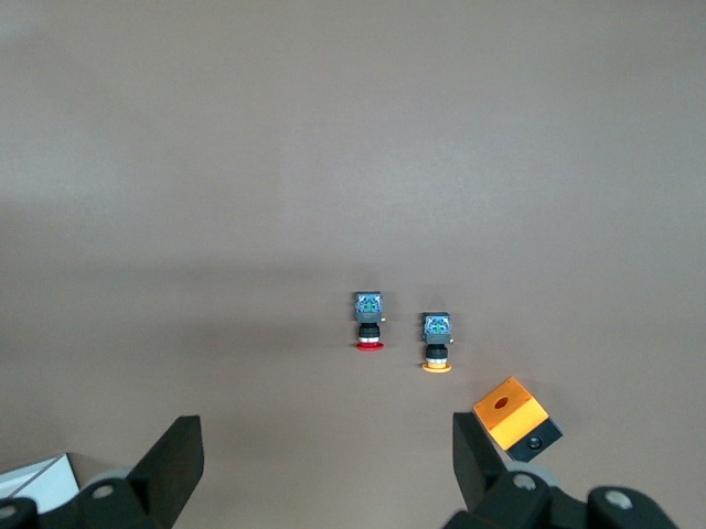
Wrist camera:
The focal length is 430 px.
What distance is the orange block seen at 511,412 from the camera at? roughly 53.0 centimeters
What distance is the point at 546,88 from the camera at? roughly 55.6 centimeters
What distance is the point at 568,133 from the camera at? roughly 56.3 centimeters
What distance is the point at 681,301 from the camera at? roughly 58.5 centimeters
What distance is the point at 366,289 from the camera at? roughly 58.6 centimeters
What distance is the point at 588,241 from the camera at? roughly 57.7 centimeters
